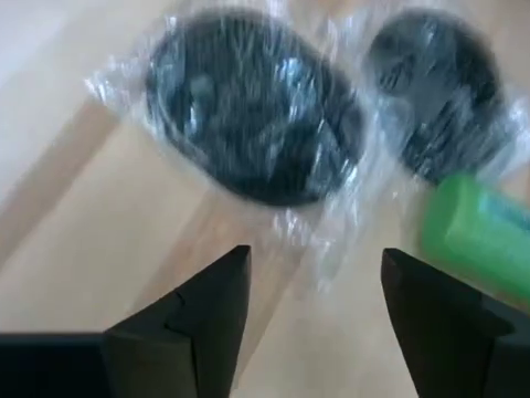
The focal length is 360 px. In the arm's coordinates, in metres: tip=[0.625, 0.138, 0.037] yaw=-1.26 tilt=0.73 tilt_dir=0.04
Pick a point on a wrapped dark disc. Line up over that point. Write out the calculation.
Wrapped dark disc: pixel (251, 105)
Spot straight below the gripper: (283, 279)
Error right in the picture ≈ -0.018 m
Error up in the picture ≈ 0.066 m
Picture right, in the arm's axes = (cos(yaw), sin(yaw)) = (cos(-1.26), sin(-1.26)) = (0.306, -0.952)
Picture up, in the arm's axes = (-sin(yaw), cos(yaw)) = (0.952, 0.306)
Move = error right * picture right + error up * picture up = -0.018 * (0.306, -0.952) + 0.066 * (0.952, 0.306) = (0.057, 0.037) m
Target = tip + move = (0.625, 0.138) + (0.057, 0.037) = (0.682, 0.175) m
Distance to move = sqrt(0.057^2 + 0.037^2) = 0.068 m
Lined up to begin with (within 0.02 m)? 0.068 >= 0.02, so no
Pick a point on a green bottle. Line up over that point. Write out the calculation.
Green bottle: pixel (520, 260)
Spot straight below the gripper: (283, 279)
Error right in the picture ≈ 0.090 m
Error up in the picture ≈ 0.006 m
Picture right, in the arm's axes = (cos(yaw), sin(yaw)) = (cos(-1.26), sin(-1.26)) = (0.306, -0.952)
Picture up, in the arm's axes = (-sin(yaw), cos(yaw)) = (0.952, 0.306)
Move = error right * picture right + error up * picture up = 0.090 * (0.306, -0.952) + 0.006 * (0.952, 0.306) = (0.033, -0.084) m
Target = tip + move = (0.625, 0.138) + (0.033, -0.084) = (0.658, 0.054) m
Distance to move = sqrt(0.033^2 + (-0.084)^2) = 0.090 m
Lined up to begin with (within 0.02 m)? 0.090 >= 0.02, so no
